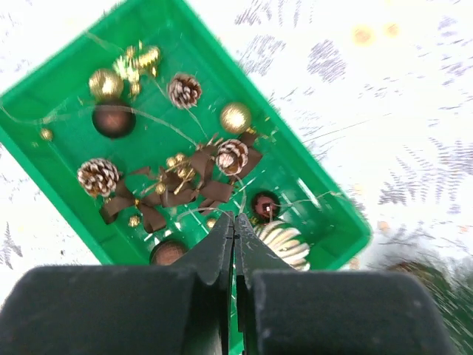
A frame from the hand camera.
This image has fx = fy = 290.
If the robot grabbed at the view's centre and missed the dark red bauble seen at (114, 122), which way should the next attempt move, right or left? Left.
Going left to right through the image, is the pinecone ornament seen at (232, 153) the first of the dark red bauble seen at (114, 122) and the pinecone ornament you would count? No.
